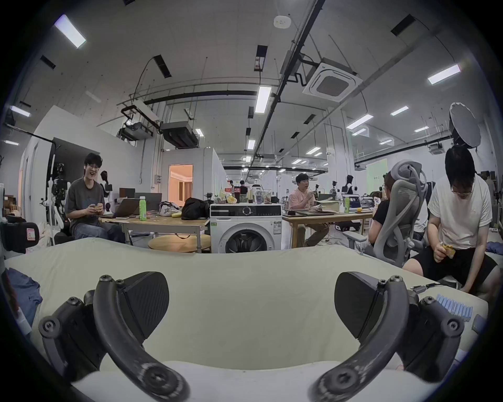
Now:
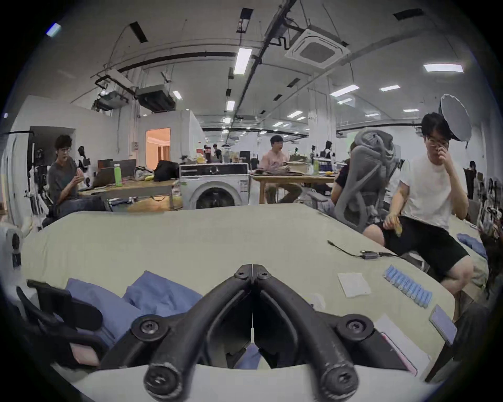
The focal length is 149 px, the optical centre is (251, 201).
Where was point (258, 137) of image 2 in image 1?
[277, 175]
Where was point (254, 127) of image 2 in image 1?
[273, 166]
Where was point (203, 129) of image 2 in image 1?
[225, 167]
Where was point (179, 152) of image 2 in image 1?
[201, 189]
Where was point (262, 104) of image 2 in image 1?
[280, 142]
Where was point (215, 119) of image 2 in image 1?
[235, 158]
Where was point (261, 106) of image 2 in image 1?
[279, 144]
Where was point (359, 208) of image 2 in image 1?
[397, 243]
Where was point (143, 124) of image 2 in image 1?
[166, 159]
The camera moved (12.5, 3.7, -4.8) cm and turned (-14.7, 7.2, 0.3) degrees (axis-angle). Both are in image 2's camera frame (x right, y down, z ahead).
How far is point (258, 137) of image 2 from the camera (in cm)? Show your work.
Match in image 1: (277, 175)
Lens distortion: small
With the camera's turn undone = (277, 175) rotated by (14.7, -7.2, -0.3) degrees = (259, 133)
Parallax in y = 133 - 137 = -4 px, too small to triangulate
Estimated depth ≈ 756.4 cm
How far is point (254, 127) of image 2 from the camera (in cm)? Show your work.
Match in image 1: (273, 166)
Lens distortion: too large to triangulate
Estimated depth ≈ 770.7 cm
